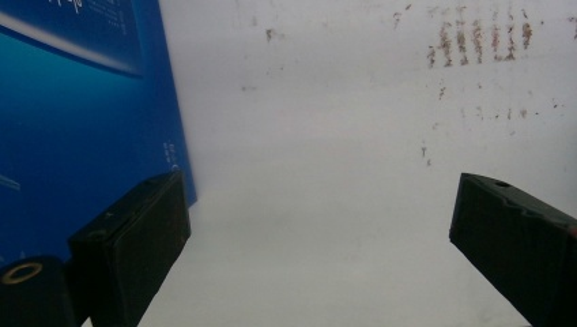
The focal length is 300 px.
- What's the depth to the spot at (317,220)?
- ~24.1 cm
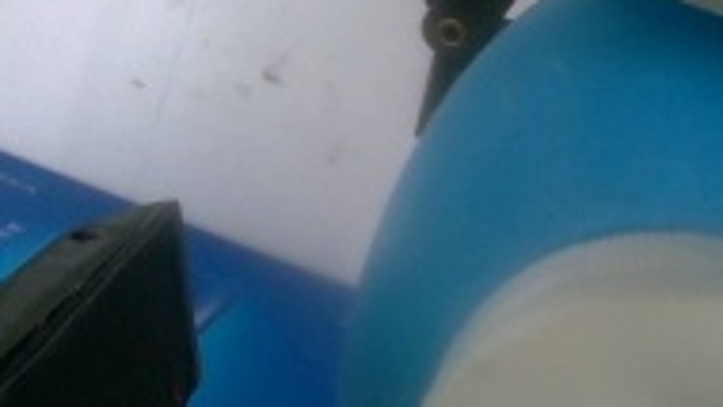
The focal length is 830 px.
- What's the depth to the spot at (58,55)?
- ~37.0 cm
